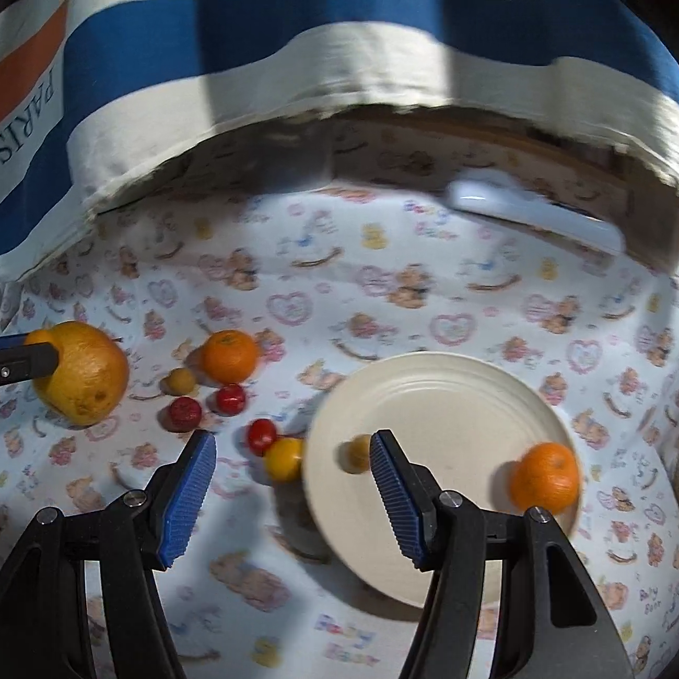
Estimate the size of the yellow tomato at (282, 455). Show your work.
Real size ≈ 2.8 cm
Edge pixels: (280, 482), (285, 437)
Size in the image = √((285 - 280)² + (482 - 437)²) = 45 px
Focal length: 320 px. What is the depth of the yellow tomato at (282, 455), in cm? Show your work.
Depth = focal length · real size / size in the image = 320 · 2.8 / 45 = 19.9 cm
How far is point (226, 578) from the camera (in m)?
0.15
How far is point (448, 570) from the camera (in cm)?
4.8
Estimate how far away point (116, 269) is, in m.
0.30
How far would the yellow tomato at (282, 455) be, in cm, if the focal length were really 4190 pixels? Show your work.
Depth = focal length · real size / size in the image = 4190 · 2.8 / 45 = 260.7 cm
